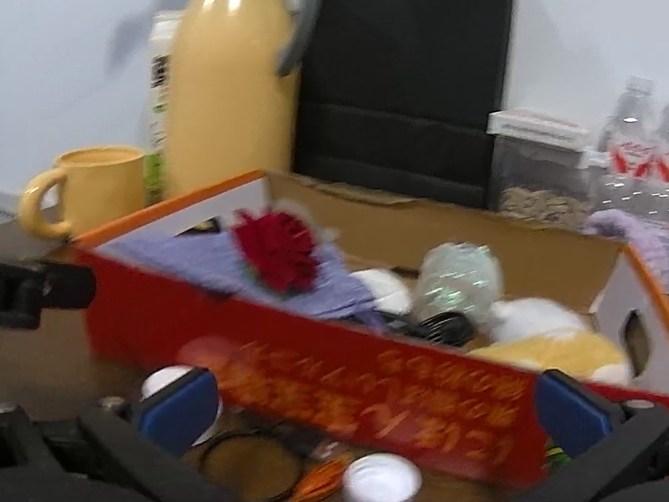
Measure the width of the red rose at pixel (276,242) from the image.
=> Roughly 40 mm.
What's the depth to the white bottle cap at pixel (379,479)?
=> Around 199 mm.
